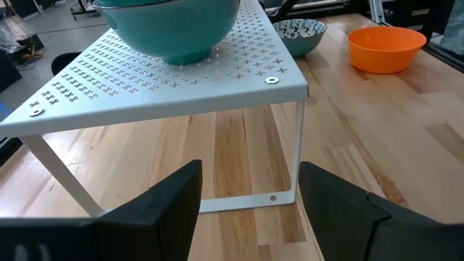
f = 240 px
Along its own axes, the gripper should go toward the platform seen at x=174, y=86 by five centimetres left and three centimetres up.
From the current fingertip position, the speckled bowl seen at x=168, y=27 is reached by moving five centimetres left, seven centimetres up and seven centimetres forward.
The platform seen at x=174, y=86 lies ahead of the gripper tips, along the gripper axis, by eight centimetres.
